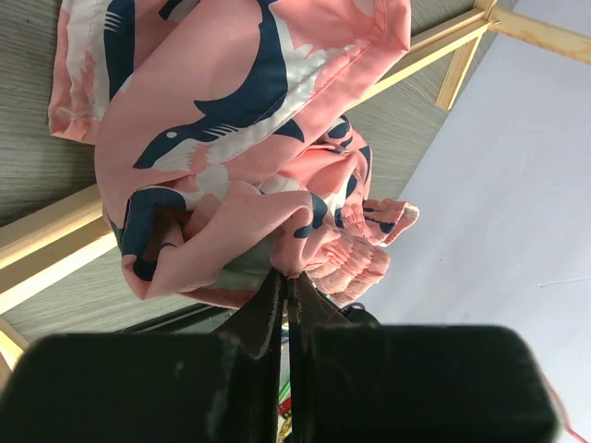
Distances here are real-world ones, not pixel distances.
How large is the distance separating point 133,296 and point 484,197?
0.67 meters

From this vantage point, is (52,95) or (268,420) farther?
(52,95)

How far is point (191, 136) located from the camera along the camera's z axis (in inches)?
5.62

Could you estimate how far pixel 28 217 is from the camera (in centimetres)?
17.4

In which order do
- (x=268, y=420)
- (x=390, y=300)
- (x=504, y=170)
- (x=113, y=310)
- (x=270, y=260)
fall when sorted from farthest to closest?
(x=390, y=300)
(x=504, y=170)
(x=113, y=310)
(x=270, y=260)
(x=268, y=420)

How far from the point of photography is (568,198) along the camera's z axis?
2.115 feet

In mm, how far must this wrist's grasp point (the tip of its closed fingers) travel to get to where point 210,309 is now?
283

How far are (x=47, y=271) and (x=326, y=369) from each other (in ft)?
0.56

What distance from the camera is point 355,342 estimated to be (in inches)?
1.32

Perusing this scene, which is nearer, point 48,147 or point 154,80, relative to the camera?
point 154,80

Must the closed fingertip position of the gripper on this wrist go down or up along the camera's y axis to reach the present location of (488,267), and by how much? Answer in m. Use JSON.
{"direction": "down", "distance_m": 0.070}

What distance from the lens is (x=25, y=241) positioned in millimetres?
164

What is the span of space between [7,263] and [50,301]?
82 mm

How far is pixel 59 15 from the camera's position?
148 millimetres

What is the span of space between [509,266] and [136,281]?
0.75 metres

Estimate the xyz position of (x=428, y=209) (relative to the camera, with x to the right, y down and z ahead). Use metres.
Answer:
(0.284, -0.029, 0.775)

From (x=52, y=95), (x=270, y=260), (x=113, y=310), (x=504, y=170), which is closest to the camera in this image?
(x=270, y=260)

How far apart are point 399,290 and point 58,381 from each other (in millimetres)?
853

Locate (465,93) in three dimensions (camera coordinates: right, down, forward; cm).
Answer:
(33.5, -25.7, 71.1)

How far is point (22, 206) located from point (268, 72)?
0.14 m

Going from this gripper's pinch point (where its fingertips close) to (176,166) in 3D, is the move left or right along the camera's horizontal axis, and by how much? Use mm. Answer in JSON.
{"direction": "left", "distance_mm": 41}

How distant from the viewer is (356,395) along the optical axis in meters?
0.03

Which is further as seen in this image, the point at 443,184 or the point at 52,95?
the point at 443,184

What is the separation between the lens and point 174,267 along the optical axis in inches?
4.69

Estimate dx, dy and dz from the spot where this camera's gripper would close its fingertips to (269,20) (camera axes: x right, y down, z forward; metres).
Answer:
(-0.008, -0.106, 0.006)

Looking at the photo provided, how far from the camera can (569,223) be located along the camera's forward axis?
648mm

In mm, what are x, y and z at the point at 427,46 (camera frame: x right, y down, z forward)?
(139, -189, 383)
